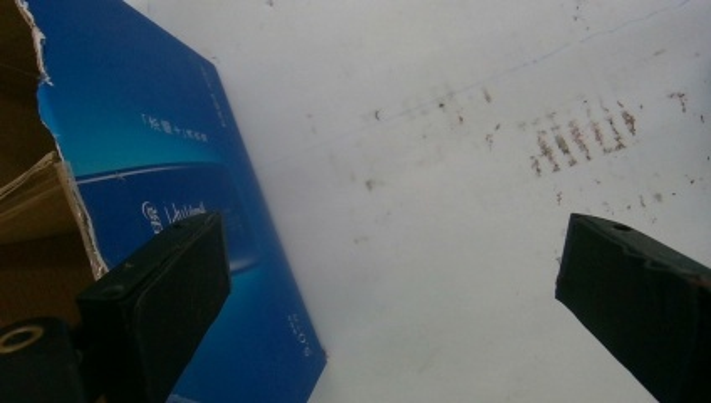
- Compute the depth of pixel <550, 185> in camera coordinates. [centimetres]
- 25.3 cm
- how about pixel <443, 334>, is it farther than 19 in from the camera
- No
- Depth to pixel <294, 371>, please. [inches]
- 8.8 in
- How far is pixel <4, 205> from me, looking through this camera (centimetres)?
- 13.4 cm
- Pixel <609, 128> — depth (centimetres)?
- 24.6 cm
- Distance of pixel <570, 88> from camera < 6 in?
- No
